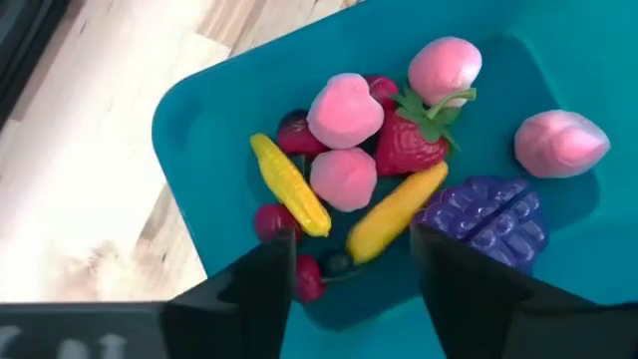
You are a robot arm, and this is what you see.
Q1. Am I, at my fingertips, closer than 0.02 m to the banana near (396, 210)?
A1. No.

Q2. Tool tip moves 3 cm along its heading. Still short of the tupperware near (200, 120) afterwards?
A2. No.

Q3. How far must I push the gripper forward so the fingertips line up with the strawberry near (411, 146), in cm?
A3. 3 cm.

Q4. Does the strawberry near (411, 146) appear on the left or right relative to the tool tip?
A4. Right.

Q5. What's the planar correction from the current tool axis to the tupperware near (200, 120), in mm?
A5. Left by 53 mm; up by 37 mm.

